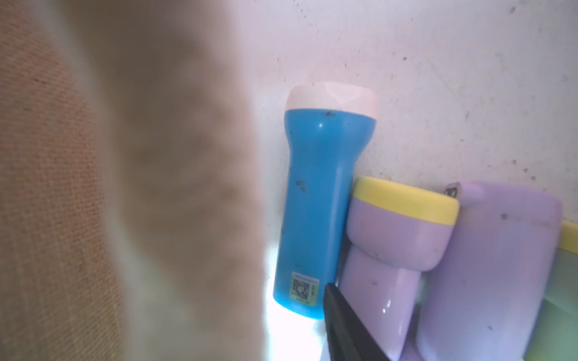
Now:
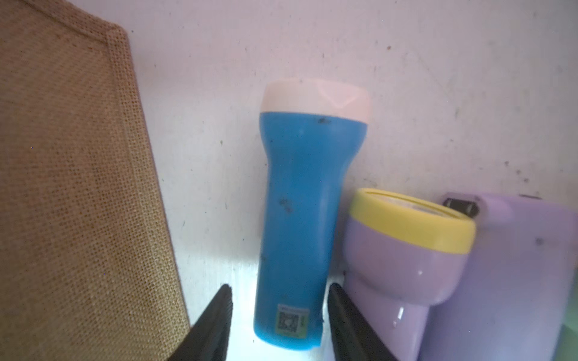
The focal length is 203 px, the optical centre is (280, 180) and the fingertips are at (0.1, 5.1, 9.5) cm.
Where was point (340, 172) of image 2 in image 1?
[350, 160]
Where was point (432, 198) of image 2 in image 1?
[437, 189]
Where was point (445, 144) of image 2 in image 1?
[455, 144]
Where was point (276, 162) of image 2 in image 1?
[294, 150]
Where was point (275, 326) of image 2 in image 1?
[289, 292]
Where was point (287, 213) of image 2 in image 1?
[303, 192]
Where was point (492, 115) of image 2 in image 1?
[500, 118]
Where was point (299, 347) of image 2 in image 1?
[310, 314]
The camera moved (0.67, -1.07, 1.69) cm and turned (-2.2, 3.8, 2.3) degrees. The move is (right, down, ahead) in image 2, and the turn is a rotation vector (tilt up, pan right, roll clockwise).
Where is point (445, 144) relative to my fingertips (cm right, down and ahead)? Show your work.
In image 1: (455, 144)
Lens distortion: small, but non-square pixels can throw off triangulation
Estimated depth: about 10.4 cm
Right of the camera: about 8.5 cm
Down from the camera: about -1.7 cm
Offset = (right, down, depth) - fingertips = (8.5, -1.7, 10.4) - (0.1, 5.1, 9.5) = (8.4, -6.8, 0.9) cm
If I closed now, would that point be between the fingertips? no
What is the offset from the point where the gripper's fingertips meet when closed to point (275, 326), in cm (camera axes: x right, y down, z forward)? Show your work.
In image 1: (289, 292)
Lens distortion: small
With the camera's turn undone = (289, 292) rotated by (2.2, -3.8, -2.3) degrees = (280, 282)
Disparity in y = 282 - 326 = -44 px
Pixels from centre = 282 - 180 = 102 px
Depth = (focal length * move down - pixels from centre * move ahead) / disparity = (203 * (-1.07) - 102 * 1.69) / (-44) = (-217.21 - 172.38) / (-44) = -389.59 / (-44) = 8.9 cm
Right of the camera: about -0.2 cm
Down from the camera: about 6.0 cm
Offset = (right, down, depth) - fingertips = (-0.2, 6.0, 8.9) - (0.1, 5.1, 9.5) = (-0.3, 0.9, -0.6) cm
If I closed now, would that point be between the fingertips? yes
